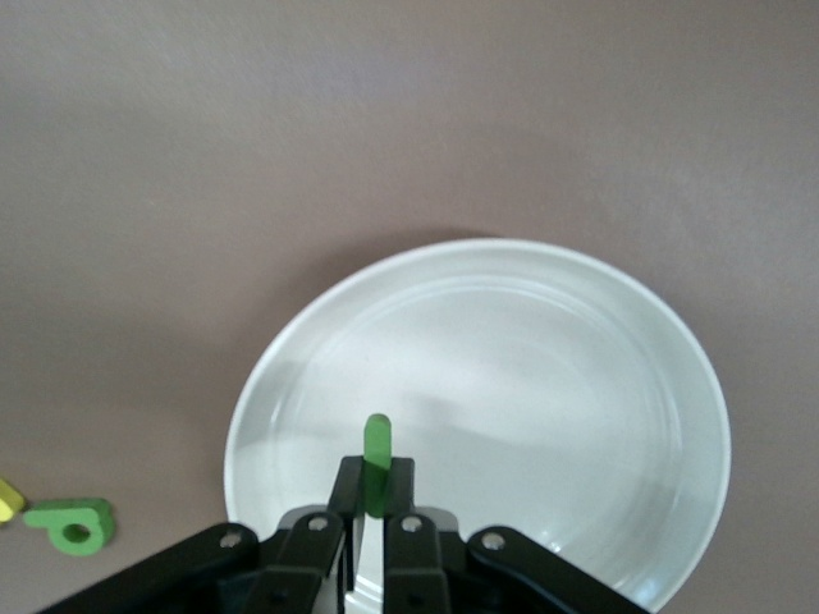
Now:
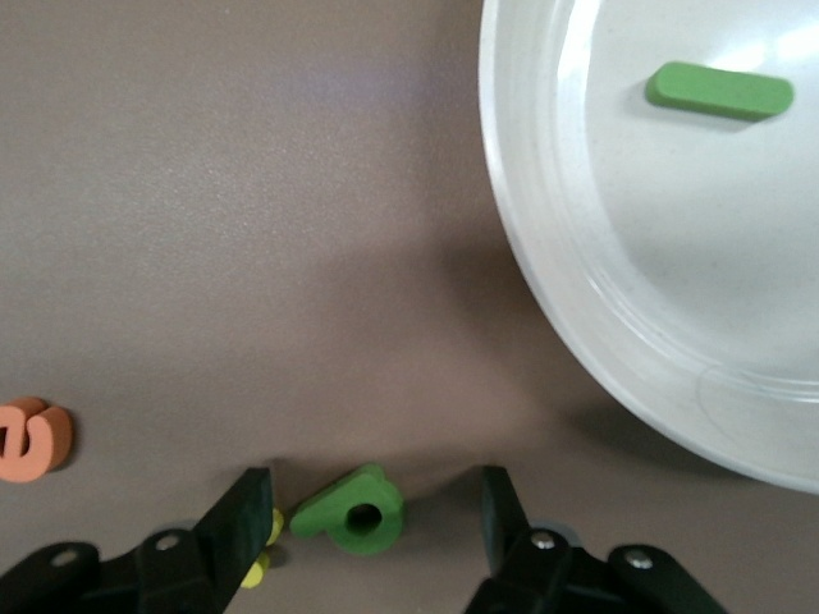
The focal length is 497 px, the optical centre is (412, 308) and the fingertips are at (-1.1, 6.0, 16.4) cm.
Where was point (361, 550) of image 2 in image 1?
[66, 549]
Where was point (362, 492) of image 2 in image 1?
[84, 518]
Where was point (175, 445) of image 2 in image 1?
out of view
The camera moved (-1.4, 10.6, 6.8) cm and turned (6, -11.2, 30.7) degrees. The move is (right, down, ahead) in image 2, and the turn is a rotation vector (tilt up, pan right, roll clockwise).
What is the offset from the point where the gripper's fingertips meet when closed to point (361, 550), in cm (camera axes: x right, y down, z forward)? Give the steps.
Match in image 1: (66, 549)
Lens distortion: small
Corrected for the turn = (66, 549) rotated by (-6, 11.2, -30.7) degrees = (347, 711)
Disparity in y = 711 - 550 = 161 px
Pixels from centre = 711 - 308 = 403 px
Depth = (focal length × move down - pixels from centre × move ahead) / disparity = (497 × 10.6 - 403 × 6.8) / 161 = (5268.2 - 2740.4) / 161 = 2527.8 / 161 = 15.7 cm
Right of the camera = (x - centre x) × depth / focal length = (361 - 412) × 15.7 / 497 = -1.6 cm
Down from the camera = (y - centre y) × depth / focal length = (550 - 308) × 15.7 / 497 = 7.6 cm
Offset = (right, down, depth) - fingertips = (-1.6, 7.6, 15.7) - (-1.1, 6.0, 16.4) = (-0.5, 1.6, -0.7) cm
If I closed now, would that point be between the fingertips? maybe
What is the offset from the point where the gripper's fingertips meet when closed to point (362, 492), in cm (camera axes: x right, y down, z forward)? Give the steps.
Match in image 1: (84, 518)
Lens distortion: small
Corrected for the turn = (84, 518) rotated by (-6, 11.2, -30.7) degrees = (347, 675)
Disparity in y = 675 - 492 = 183 px
Pixels from centre = 675 - 308 = 367 px
Depth = (focal length × move down - pixels from centre × move ahead) / disparity = (497 × 10.6 - 367 × 6.8) / 183 = (5268.2 - 2495.6) / 183 = 2772.6 / 183 = 15.2 cm
Right of the camera = (x - centre x) × depth / focal length = (362 - 412) × 15.2 / 497 = -1.5 cm
Down from the camera = (y - centre y) × depth / focal length = (492 - 308) × 15.2 / 497 = 5.6 cm
Offset = (right, down, depth) - fingertips = (-1.5, 5.6, 15.2) - (-1.1, 6.0, 16.4) = (-0.4, -0.4, -1.2) cm
If I closed now, would that point be between the fingertips? yes
